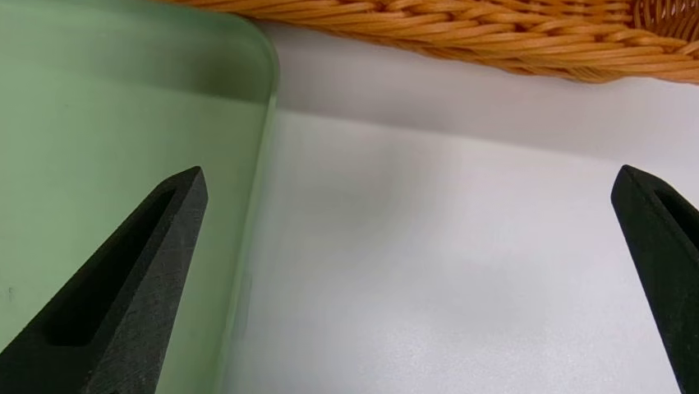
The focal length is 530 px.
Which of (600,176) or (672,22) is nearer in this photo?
(672,22)

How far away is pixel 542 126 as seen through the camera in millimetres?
278

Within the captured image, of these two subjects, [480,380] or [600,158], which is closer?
[480,380]

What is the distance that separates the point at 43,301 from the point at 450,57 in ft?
0.768

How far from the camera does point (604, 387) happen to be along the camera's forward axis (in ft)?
0.828

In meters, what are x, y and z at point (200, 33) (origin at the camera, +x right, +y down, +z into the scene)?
(-0.078, -0.086, 0.283)

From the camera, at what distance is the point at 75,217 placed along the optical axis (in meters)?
0.263

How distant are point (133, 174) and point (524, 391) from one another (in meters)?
0.219

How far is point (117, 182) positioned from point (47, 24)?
95 mm

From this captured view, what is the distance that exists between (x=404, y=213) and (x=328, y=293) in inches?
2.15

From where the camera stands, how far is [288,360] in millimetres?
253

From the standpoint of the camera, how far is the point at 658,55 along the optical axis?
189 millimetres

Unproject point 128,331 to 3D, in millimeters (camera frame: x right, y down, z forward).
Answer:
(-33, 20, 79)

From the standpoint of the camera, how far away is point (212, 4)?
0.193 meters

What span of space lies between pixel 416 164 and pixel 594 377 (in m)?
0.135

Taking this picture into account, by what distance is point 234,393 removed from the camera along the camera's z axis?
0.249 m

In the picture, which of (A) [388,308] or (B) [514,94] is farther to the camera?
(B) [514,94]

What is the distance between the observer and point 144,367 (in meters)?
0.086

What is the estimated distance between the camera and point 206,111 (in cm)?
27.5

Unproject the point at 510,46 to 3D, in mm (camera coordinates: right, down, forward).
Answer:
(58, -54, 191)

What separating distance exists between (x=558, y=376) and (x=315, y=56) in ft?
0.664
